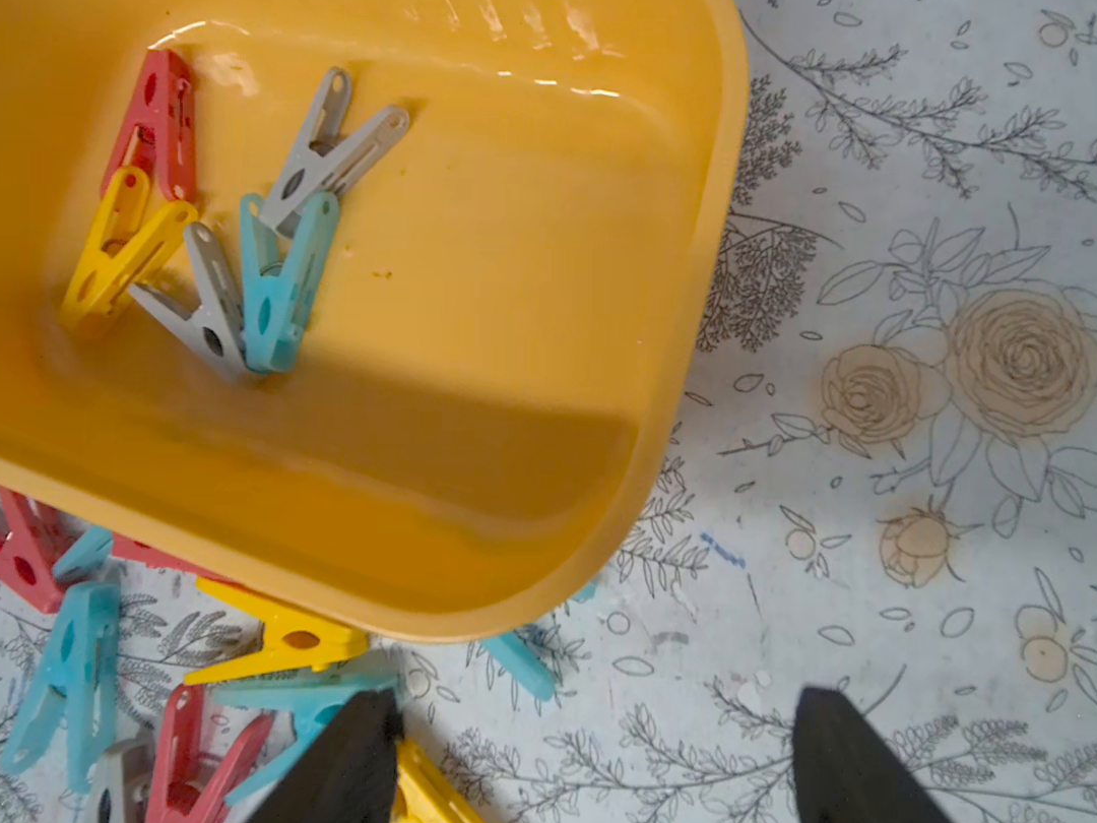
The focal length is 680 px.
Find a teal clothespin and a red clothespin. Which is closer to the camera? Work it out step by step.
Teal clothespin: at (72, 687), depth ≈ 21.1 cm
Red clothespin: at (153, 141), depth ≈ 24.7 cm
Compare the depths: 21.1 < 24.7
Closer to the camera: teal clothespin
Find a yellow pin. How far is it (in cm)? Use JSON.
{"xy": [310, 640], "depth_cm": 20.3}
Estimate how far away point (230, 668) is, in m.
0.202
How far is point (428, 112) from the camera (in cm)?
23.5
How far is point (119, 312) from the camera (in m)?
0.238
